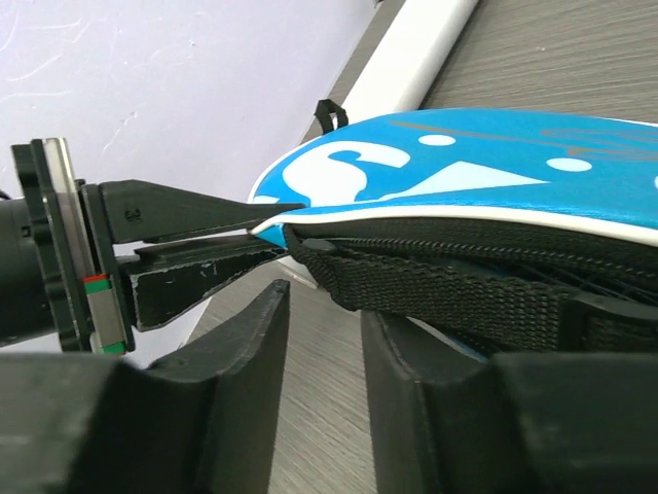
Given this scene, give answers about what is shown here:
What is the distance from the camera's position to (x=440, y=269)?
9.9cm

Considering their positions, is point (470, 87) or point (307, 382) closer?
point (307, 382)

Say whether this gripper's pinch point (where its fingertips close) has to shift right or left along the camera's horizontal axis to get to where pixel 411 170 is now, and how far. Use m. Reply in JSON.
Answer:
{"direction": "right", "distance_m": 0.039}

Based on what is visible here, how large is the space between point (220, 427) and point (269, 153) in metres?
0.551

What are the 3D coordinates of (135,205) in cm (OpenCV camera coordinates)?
(-6.9, -1.5, 14.2)

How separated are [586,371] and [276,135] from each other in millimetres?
590

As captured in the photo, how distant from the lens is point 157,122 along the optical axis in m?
0.485

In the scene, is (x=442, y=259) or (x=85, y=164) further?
(x=85, y=164)

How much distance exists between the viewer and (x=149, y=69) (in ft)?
1.540

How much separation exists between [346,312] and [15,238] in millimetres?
240

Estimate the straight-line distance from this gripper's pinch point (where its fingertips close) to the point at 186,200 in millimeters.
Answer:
63

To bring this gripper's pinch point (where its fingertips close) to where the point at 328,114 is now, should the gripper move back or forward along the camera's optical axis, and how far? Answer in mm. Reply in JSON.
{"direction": "forward", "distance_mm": 138}

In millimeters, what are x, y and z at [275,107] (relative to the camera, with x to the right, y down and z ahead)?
(-80, -201, 581)

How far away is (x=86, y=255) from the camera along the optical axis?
5.43 inches

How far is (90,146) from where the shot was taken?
17.55 inches

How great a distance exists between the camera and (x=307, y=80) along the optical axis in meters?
0.608

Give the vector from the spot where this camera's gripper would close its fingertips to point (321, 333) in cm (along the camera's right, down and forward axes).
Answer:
(-0.5, 5.6, 19.4)

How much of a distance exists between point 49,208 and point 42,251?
1.7 centimetres

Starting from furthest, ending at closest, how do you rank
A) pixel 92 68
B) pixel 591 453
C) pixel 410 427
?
pixel 92 68 > pixel 410 427 > pixel 591 453

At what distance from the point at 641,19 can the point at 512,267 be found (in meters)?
0.320

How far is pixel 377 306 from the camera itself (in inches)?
4.35

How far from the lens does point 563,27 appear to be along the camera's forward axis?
0.337 m

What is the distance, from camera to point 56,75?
0.415m

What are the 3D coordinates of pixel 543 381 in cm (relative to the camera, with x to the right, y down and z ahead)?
(1.8, 1.1, 3.3)

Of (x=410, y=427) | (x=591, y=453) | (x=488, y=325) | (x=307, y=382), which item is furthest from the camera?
(x=307, y=382)

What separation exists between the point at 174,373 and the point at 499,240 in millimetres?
77
